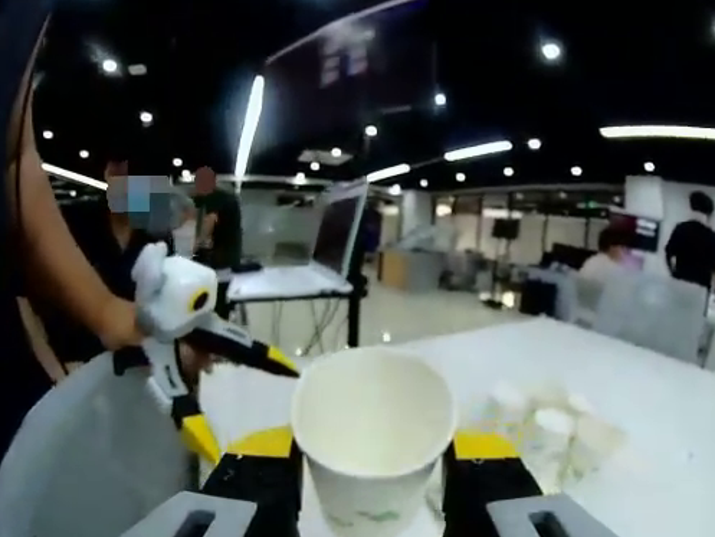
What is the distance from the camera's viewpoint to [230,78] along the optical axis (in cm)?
283.2

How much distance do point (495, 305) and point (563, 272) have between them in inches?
53.07

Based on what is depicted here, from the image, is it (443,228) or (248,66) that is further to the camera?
(443,228)

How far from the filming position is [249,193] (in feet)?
20.24

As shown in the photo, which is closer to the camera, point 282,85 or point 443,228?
point 282,85

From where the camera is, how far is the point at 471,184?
17.737 feet

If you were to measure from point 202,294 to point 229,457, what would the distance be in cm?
22.0

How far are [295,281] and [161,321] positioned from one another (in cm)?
50.1

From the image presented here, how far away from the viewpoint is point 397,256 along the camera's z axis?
5.61 m

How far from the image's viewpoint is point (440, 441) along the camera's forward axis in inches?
3.27

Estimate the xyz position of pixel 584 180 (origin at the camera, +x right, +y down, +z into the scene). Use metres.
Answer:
(4.014, -1.679, 4.161)

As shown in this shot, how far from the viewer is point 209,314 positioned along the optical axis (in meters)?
0.29

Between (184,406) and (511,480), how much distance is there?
246 mm

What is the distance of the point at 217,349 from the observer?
0.30 metres

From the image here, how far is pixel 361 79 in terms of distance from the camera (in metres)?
0.61

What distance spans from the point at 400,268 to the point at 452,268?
1006mm

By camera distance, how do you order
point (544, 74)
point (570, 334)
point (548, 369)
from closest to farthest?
point (548, 369), point (570, 334), point (544, 74)

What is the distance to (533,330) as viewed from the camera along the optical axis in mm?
900

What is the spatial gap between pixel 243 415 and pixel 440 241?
5577mm

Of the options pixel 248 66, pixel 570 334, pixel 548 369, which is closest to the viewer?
pixel 548 369

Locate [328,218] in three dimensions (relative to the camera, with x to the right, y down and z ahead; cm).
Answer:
(-8.3, -14.6, 87.1)

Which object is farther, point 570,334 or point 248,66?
point 248,66

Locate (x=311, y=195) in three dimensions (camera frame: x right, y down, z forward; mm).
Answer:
(-962, -1544, 6203)
